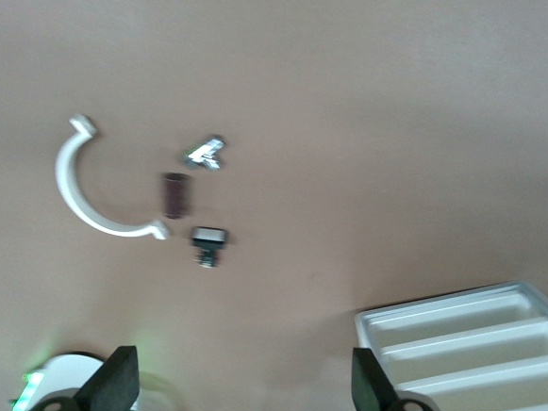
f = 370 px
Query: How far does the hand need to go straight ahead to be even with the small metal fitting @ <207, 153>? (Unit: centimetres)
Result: 33.9 centimetres.
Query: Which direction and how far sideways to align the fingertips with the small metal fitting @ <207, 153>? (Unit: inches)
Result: Left by 2.8 inches.
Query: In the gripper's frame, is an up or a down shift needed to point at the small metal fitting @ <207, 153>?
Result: Up.
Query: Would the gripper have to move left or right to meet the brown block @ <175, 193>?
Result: Left.
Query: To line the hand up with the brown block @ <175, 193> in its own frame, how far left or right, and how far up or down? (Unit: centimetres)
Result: Left by 12.0 centimetres, then up by 8.3 centimetres.
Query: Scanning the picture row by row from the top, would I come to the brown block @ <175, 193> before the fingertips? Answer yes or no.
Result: Yes.
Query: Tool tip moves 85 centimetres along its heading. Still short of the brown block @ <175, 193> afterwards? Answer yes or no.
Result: No.
